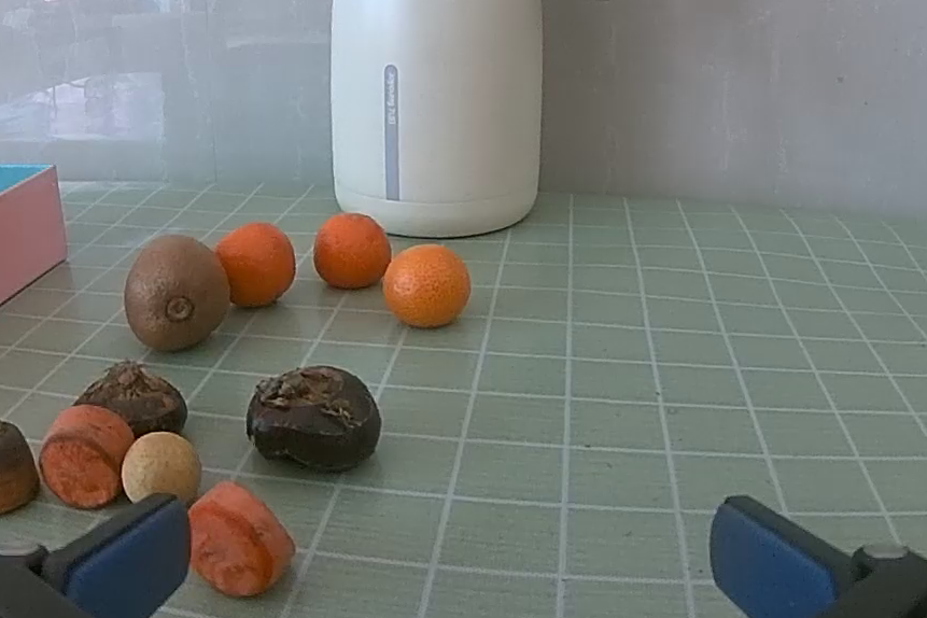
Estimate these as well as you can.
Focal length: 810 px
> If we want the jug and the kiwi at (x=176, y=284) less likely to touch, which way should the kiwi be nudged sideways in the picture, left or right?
left
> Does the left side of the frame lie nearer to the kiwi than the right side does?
yes
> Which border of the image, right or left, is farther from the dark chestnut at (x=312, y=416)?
right
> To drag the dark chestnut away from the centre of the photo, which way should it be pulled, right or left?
left
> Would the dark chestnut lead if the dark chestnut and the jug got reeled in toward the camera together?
yes
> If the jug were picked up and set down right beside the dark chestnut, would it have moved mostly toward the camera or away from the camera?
toward the camera
